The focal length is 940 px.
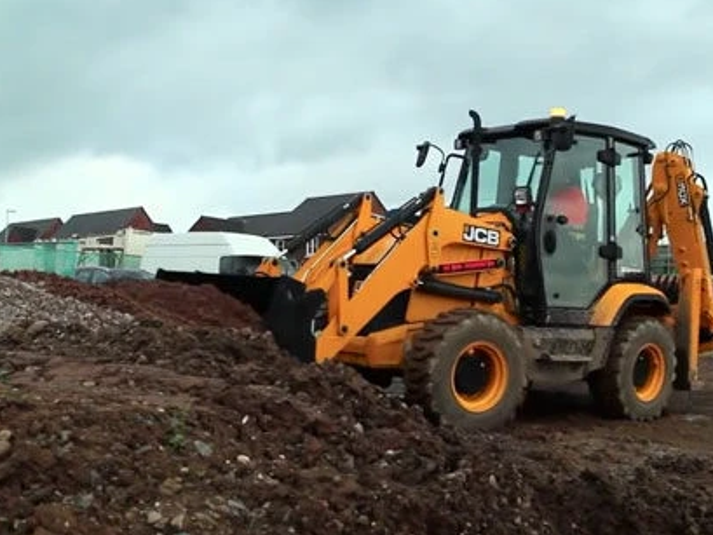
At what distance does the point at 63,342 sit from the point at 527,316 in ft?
14.2

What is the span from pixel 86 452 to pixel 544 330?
5.74 metres

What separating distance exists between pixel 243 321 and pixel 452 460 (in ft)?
17.4

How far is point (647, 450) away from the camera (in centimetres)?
785

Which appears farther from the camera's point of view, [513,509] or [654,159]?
[654,159]

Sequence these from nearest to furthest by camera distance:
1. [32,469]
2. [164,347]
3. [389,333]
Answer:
[32,469]
[164,347]
[389,333]

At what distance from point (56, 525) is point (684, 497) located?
130 inches

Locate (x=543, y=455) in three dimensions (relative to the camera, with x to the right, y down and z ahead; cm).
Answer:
(126, 127, 629)

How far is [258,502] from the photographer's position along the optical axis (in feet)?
13.5

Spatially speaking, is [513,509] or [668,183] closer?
[513,509]

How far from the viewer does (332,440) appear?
16.4ft

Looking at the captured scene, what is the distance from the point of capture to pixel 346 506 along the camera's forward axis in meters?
4.18

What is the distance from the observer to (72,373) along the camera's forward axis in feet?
19.6

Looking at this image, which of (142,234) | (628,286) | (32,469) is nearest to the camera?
(32,469)

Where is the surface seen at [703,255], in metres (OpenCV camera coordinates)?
(4.05, -0.14, 10.85)

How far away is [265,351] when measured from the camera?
727 cm

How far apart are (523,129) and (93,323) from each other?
4.95 m

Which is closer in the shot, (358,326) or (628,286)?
(358,326)

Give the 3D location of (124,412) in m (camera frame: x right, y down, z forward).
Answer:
(-1.13, 0.71, 4.64)

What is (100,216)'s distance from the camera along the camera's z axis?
7391cm

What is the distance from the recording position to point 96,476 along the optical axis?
404 centimetres

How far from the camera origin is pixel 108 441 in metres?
4.31

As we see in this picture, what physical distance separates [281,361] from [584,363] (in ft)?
12.2
